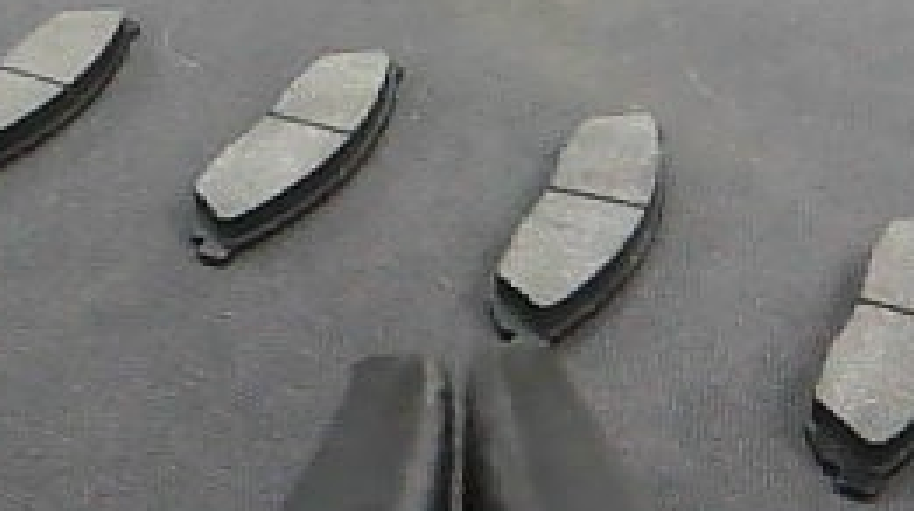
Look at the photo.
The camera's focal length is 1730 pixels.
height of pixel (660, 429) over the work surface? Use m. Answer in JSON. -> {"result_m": 0.00}
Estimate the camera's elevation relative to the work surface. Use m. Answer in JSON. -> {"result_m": 0.34}
